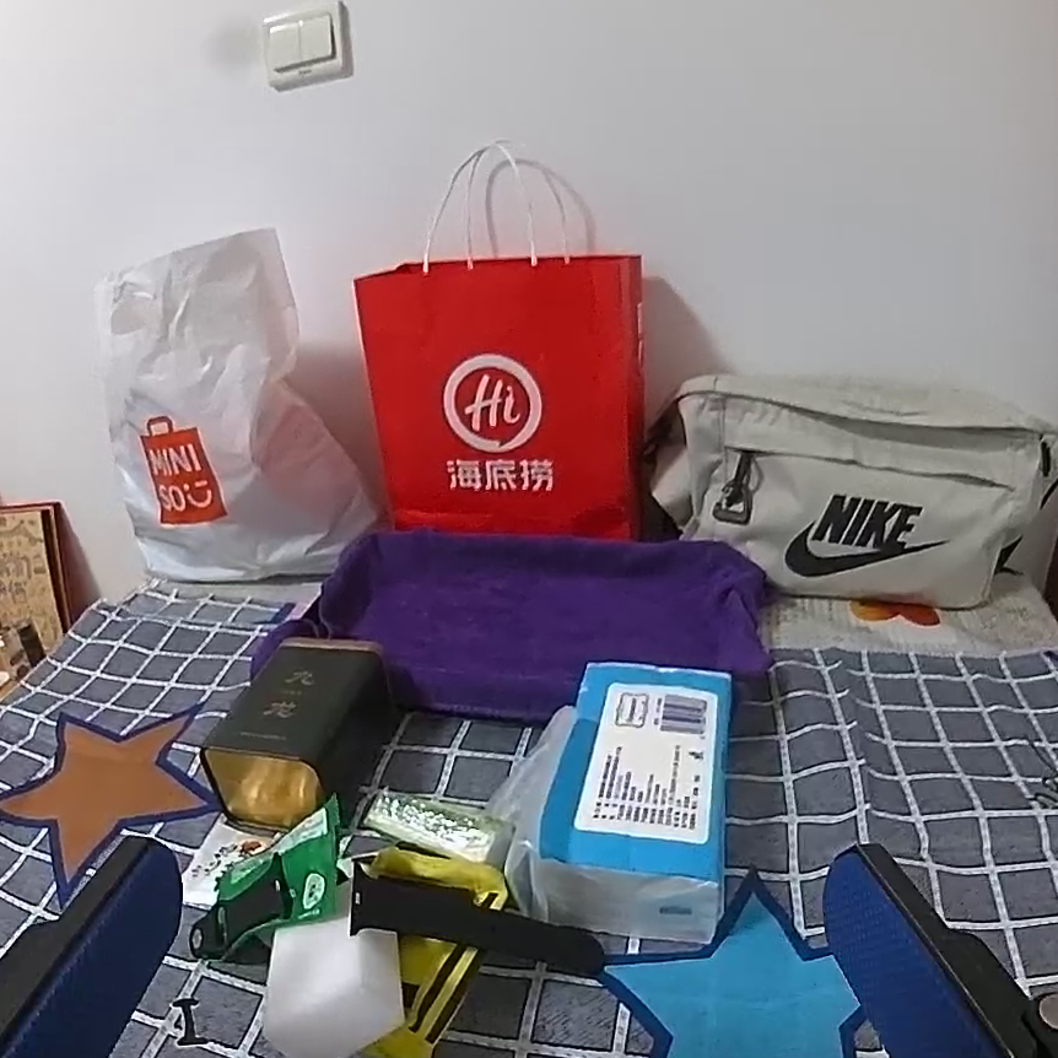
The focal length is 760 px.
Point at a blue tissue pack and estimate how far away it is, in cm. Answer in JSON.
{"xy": [635, 814], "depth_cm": 35.2}
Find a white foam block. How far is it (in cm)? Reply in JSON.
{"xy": [335, 997], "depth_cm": 24.9}
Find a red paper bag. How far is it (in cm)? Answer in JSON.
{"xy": [505, 377], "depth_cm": 60.5}
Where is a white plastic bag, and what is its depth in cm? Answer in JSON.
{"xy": [232, 476], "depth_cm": 61.5}
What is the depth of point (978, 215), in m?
0.53
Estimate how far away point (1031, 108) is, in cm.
45.6
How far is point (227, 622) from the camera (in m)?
0.64
